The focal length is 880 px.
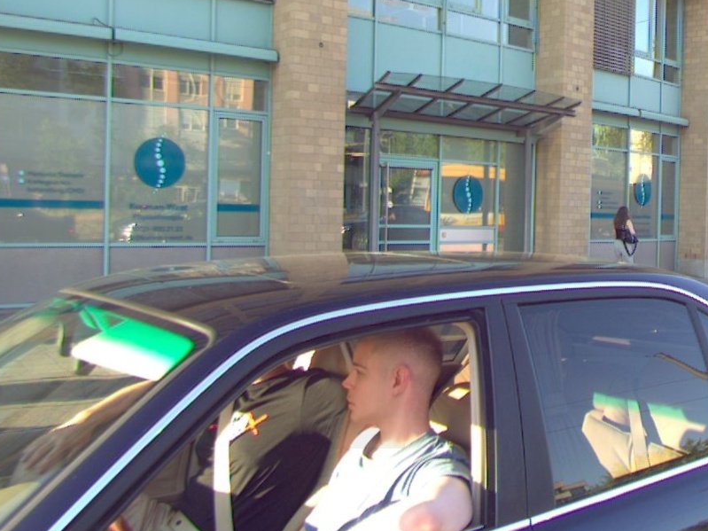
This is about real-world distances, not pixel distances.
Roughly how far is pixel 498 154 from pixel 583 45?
8.69ft

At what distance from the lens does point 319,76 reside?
1331cm

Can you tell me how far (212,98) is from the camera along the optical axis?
16.4 metres

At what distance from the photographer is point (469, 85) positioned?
617 inches

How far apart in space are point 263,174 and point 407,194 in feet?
11.0

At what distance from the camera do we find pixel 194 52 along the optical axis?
13.3 m

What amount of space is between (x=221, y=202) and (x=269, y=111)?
150 centimetres

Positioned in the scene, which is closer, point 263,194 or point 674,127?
point 263,194

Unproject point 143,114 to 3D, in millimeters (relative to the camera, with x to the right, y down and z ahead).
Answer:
(-2845, -2039, 13049)

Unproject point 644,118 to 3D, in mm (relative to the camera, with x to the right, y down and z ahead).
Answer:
(6490, -3173, 18822)

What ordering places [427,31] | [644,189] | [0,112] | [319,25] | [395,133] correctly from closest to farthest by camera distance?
1. [0,112]
2. [319,25]
3. [427,31]
4. [395,133]
5. [644,189]

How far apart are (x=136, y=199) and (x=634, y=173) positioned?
1073 cm

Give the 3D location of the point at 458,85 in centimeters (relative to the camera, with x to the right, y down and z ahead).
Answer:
(187, -310, 1556)

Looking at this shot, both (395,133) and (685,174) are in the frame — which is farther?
(685,174)

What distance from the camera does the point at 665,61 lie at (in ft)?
63.9

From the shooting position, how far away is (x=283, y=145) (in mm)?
13438

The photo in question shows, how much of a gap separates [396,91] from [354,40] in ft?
5.00

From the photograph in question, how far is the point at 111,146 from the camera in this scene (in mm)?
12892

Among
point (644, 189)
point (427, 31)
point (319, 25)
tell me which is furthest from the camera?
point (644, 189)

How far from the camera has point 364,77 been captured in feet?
47.7

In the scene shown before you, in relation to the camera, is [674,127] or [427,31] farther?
[674,127]

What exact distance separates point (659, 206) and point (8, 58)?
13.2 meters

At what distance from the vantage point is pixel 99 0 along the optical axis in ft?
41.6
